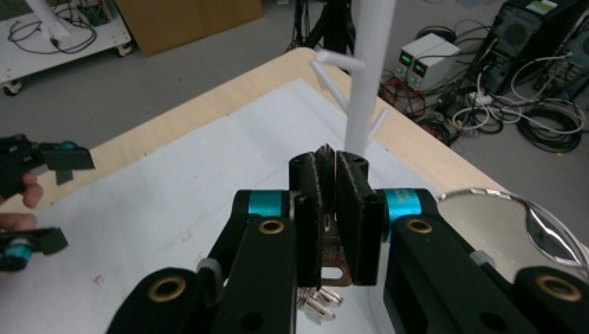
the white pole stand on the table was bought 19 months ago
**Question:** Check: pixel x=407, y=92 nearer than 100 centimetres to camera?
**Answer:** Nope

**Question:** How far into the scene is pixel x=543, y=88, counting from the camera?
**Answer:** 127 centimetres

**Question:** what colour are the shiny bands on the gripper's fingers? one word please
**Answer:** blue

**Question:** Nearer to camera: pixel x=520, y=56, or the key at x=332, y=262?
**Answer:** The key at x=332, y=262

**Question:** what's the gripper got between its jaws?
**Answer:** a brownish metal key

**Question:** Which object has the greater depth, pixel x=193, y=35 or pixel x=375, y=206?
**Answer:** Pixel x=193, y=35

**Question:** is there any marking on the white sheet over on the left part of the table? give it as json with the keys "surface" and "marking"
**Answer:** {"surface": "white sheet", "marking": "small reddish smudge"}

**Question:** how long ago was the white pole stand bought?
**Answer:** 19 months ago

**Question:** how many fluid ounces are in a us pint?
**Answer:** there are 16 us fluid ounces in a us pint.

